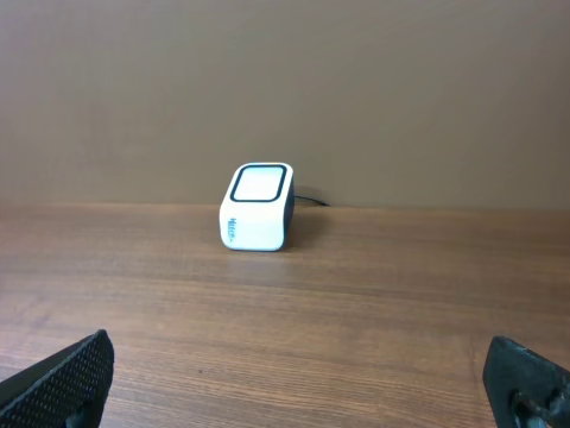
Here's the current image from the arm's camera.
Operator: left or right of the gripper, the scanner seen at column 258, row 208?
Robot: Left
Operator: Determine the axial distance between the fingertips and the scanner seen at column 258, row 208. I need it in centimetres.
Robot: 40 cm
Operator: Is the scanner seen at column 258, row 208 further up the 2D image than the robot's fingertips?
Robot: Yes
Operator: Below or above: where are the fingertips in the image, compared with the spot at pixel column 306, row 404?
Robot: Above
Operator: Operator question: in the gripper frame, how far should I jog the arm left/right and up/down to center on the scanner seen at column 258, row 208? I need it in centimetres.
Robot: 6 cm to the left, 14 cm down
